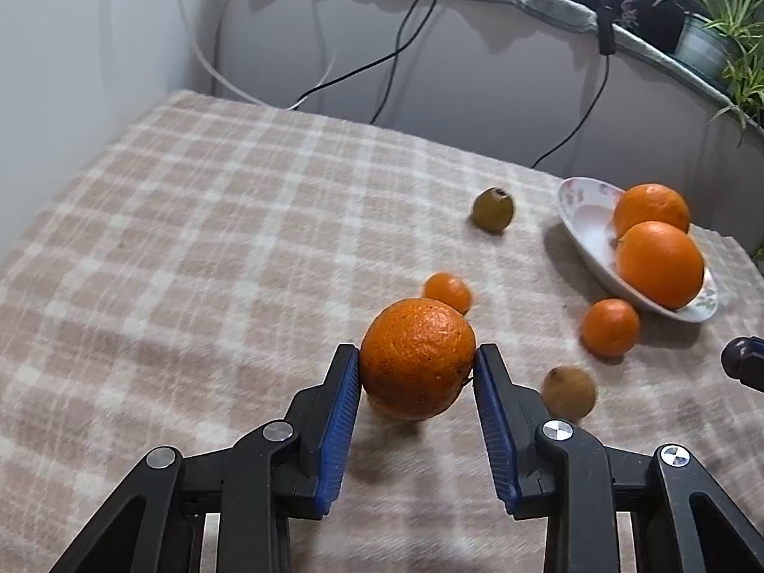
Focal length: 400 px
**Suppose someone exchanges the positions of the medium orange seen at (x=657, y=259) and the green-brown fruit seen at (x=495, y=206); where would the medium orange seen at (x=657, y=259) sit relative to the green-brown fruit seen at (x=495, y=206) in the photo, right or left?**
left

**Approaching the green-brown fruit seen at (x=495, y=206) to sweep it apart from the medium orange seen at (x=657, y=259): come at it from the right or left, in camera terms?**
right

